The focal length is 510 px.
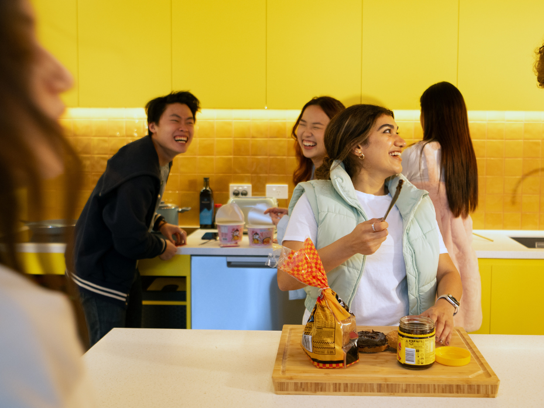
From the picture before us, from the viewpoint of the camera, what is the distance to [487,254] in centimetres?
237

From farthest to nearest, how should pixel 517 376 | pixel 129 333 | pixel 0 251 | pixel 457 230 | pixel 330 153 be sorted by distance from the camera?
pixel 457 230 → pixel 330 153 → pixel 129 333 → pixel 517 376 → pixel 0 251

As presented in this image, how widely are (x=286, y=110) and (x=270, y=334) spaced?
191 centimetres

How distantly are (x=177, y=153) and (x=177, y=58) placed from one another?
2.12 ft

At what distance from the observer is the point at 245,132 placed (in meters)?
3.10

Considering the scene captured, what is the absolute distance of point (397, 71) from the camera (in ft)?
8.67

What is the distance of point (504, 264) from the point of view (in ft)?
7.77

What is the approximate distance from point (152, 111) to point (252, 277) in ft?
2.94

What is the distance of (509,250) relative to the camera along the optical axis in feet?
7.75

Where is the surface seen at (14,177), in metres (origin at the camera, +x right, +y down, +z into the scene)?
(-0.15, -0.02, 0.31)

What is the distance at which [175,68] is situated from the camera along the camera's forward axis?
2737 millimetres

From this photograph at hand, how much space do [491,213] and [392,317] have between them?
1923 mm

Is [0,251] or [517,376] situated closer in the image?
[0,251]

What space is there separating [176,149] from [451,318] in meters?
1.51

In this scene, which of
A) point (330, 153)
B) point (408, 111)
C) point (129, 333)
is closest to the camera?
point (129, 333)

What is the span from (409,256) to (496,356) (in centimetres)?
36

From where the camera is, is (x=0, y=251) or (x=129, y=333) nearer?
(x=0, y=251)

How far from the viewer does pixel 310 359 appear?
1037mm

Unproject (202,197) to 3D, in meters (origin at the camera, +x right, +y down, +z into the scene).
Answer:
(-0.40, -0.04, 3.03)

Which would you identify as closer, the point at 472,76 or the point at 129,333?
the point at 129,333

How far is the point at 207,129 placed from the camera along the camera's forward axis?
3105mm

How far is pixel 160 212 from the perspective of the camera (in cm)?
284

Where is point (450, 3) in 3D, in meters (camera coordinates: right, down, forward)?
(0.92, -1.04, 2.59)
